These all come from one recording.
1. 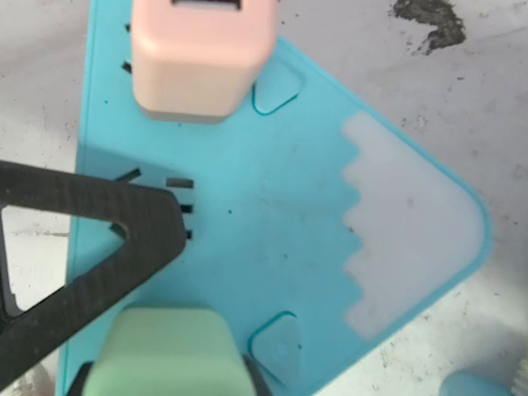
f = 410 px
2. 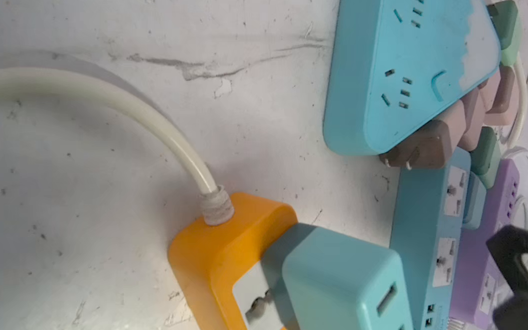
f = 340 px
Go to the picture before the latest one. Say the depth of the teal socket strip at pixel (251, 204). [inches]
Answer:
Close to 4.3 in.
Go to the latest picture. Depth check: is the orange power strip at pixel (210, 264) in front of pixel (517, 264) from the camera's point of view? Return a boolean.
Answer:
True
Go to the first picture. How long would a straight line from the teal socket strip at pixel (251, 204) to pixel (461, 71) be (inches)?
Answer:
Best guess: 5.3 in.
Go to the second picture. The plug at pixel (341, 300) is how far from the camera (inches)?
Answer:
It's 4.2 in away.
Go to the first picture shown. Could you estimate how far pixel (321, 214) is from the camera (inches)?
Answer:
Maybe 4.4 in.
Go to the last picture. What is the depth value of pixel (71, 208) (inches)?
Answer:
Looks like 4.4 in.
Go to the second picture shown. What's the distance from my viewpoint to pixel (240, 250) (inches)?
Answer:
Its depth is about 5.0 in.
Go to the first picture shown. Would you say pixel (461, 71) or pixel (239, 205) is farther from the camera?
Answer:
Pixel (461, 71) lies farther out.
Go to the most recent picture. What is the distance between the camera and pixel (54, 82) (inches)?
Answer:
Somewhere near 4.0 in.
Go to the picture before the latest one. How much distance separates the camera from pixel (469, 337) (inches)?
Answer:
Close to 7.6 in.
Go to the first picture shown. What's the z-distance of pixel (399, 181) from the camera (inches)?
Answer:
I'd say 4.6 in.
